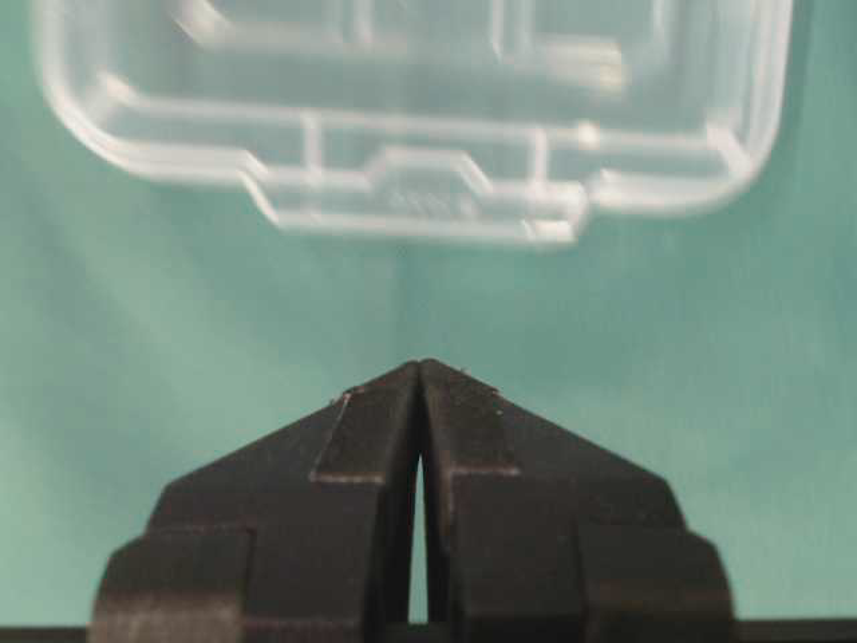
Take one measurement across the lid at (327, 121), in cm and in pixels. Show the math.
True size ≈ 20.6 cm
Endpoints: (64, 121), (778, 121)
Size in the image = 778 - 64 = 714 px
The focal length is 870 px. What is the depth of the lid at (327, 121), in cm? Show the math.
Depth = focal length * true size / size in the image = 870 * 20.6 / 714 = 25.1 cm
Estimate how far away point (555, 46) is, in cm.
24.8
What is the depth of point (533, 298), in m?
0.263
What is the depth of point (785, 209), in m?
0.265
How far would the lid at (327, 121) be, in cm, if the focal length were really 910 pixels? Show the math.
Depth = focal length * true size / size in the image = 910 * 20.6 / 714 = 26.3 cm
